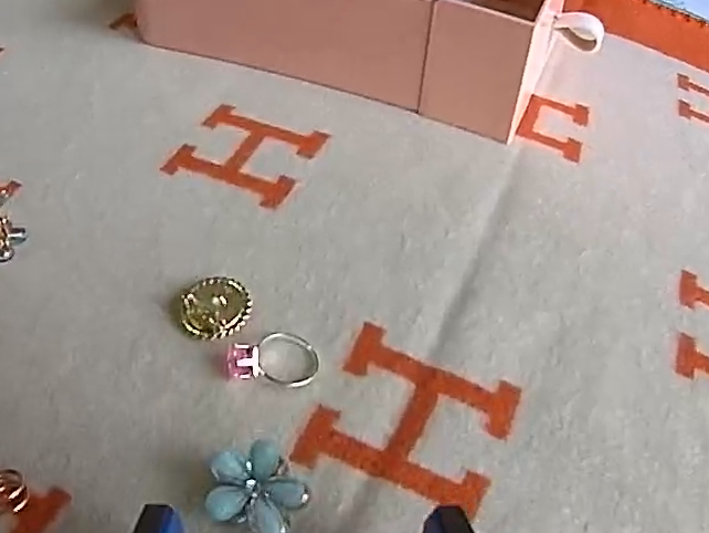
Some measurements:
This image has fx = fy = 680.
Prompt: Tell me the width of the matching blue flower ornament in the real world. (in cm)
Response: 2.1 centimetres

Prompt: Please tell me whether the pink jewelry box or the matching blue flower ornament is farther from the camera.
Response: the pink jewelry box

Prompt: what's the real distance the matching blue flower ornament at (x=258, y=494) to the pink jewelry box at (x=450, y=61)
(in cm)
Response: 16.1 centimetres

